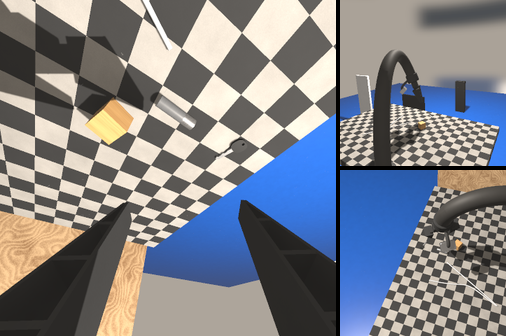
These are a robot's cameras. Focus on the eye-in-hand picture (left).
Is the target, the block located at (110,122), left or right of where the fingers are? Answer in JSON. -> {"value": "left"}
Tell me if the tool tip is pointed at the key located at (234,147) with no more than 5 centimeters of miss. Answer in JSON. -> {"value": false}
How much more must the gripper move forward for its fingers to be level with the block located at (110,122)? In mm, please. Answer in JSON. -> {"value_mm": 95}
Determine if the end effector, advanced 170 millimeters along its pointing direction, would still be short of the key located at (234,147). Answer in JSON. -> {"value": false}
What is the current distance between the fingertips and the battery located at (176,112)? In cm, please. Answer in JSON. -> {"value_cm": 12.1}
